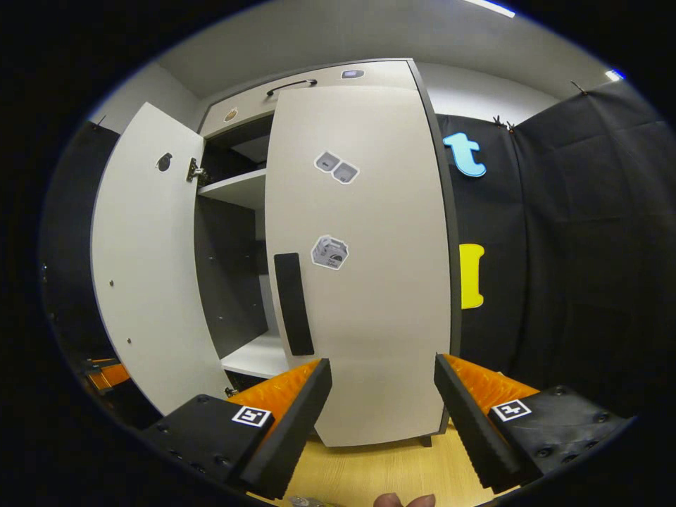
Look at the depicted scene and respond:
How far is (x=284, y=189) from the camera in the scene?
331mm

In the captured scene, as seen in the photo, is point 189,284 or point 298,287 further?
point 189,284

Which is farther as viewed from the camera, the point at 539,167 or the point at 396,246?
the point at 539,167

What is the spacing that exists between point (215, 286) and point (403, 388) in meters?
0.476

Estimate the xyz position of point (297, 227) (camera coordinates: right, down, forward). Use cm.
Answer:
(-6.0, -4.3, 32.8)

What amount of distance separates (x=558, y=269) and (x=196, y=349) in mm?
1243

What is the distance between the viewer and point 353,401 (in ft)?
1.074

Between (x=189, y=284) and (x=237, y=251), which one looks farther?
(x=237, y=251)

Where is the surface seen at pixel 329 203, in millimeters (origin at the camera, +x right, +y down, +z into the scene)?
(-13, -82, 321)

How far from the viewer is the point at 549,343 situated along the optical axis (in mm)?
591

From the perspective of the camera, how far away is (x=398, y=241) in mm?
306

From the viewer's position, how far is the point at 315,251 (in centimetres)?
32.4

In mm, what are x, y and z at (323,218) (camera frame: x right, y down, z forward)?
(-22, -57, 322)

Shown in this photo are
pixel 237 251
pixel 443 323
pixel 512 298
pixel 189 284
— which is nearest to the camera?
pixel 443 323

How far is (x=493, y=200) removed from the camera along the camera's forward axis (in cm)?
83.5

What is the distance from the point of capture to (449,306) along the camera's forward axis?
0.968 ft

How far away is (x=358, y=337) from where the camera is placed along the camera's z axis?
31.9 centimetres

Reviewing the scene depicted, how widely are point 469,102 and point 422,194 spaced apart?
1.314 m

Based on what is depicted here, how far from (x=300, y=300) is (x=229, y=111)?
522 mm

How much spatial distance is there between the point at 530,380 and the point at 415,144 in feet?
4.194

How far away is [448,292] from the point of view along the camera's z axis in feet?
0.969

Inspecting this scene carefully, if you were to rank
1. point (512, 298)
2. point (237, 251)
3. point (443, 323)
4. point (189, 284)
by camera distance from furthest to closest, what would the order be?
point (512, 298) > point (237, 251) > point (189, 284) > point (443, 323)

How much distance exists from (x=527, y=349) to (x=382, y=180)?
3.801 feet
